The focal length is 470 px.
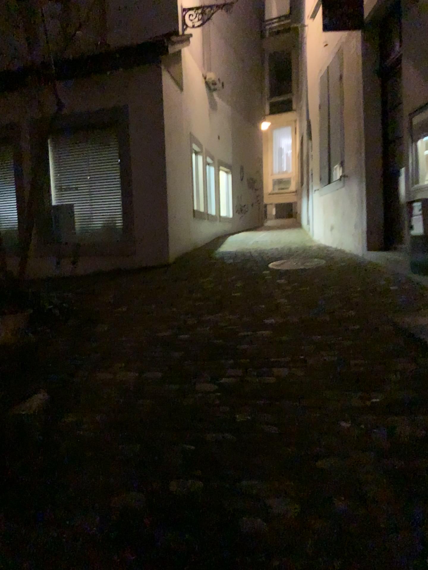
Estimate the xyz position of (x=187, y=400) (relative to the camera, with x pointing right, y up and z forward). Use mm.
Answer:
(-124, -586, 2270)

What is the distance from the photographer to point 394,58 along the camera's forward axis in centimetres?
457

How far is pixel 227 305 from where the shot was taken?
396 cm

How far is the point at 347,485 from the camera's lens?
65.7 inches

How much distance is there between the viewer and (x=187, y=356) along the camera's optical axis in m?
2.86

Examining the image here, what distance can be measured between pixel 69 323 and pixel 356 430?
2.41 metres

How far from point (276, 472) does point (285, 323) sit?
1.71 meters

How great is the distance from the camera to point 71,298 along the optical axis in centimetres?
436

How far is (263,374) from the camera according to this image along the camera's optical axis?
2.55 m

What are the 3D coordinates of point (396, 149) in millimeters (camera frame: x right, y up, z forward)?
(1794, 1267, 4625)

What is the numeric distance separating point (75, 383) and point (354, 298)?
2.32 m

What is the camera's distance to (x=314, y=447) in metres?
1.87

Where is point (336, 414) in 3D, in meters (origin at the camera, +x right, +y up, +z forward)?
(0.55, -0.60, 2.10)

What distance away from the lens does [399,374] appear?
2.39 meters

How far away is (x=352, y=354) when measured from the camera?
274cm

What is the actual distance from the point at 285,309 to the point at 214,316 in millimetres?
565
